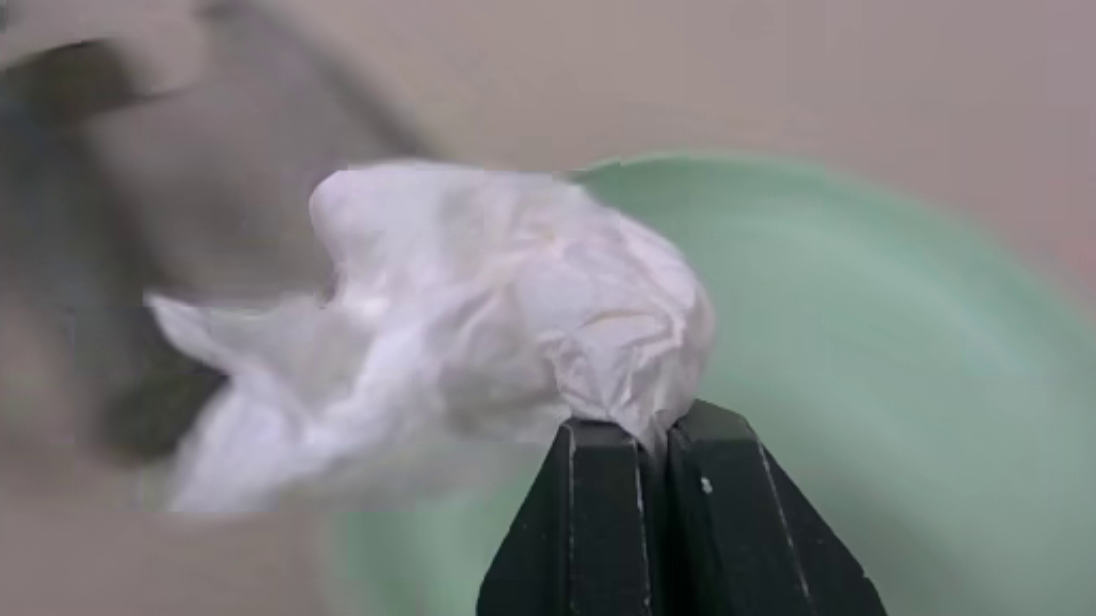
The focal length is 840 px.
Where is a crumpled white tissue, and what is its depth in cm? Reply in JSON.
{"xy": [440, 350], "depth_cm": 10.5}
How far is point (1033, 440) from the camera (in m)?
0.21
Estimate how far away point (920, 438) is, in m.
0.22
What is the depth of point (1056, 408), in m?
0.22
